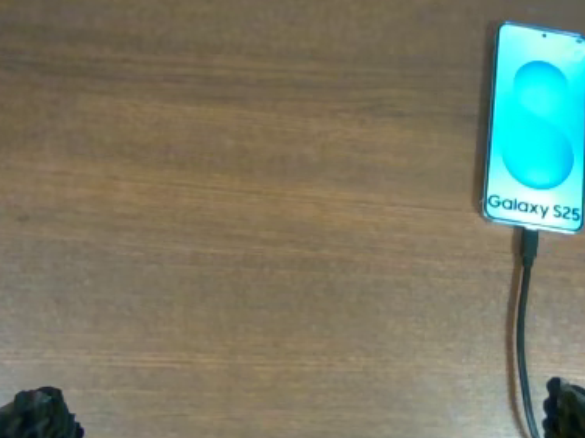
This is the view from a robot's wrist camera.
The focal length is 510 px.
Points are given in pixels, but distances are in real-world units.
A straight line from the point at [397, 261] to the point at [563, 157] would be 13.7 cm long.
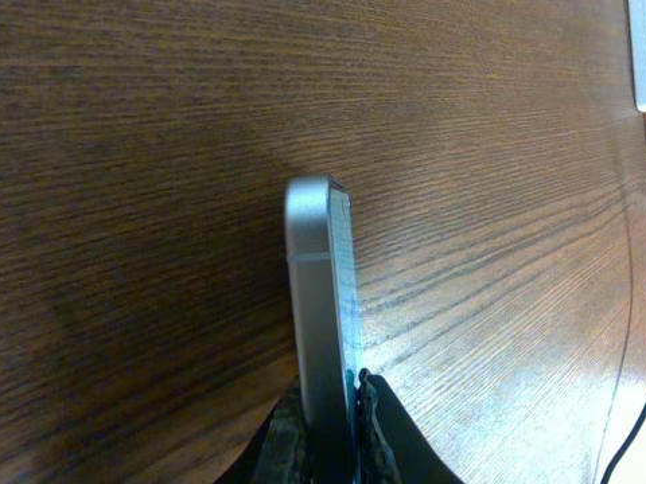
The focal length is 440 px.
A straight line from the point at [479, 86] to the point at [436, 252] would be 8.1 cm long.
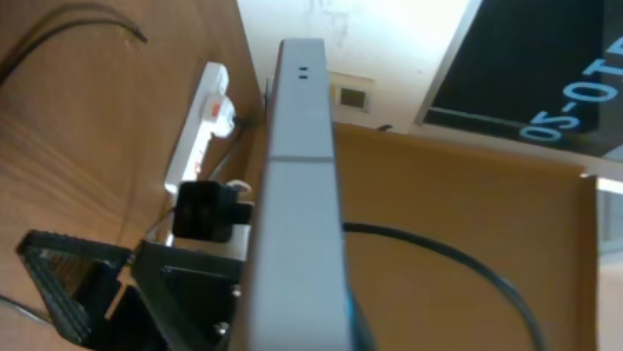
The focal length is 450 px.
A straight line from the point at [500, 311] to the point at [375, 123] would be 48.1 cm long.
